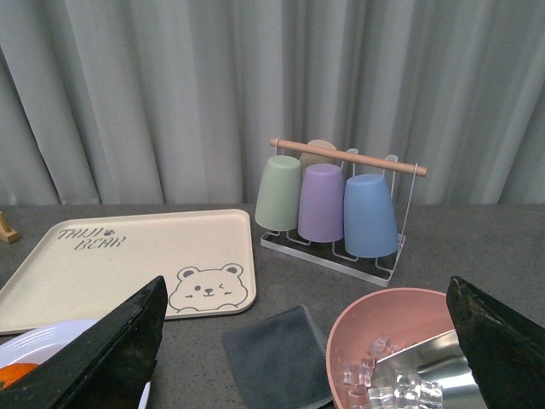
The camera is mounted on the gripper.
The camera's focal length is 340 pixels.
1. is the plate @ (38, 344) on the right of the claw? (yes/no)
no
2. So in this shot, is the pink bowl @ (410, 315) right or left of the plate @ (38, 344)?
right
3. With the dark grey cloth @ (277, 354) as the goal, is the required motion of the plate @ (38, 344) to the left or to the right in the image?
right
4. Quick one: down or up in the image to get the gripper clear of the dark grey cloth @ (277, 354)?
up
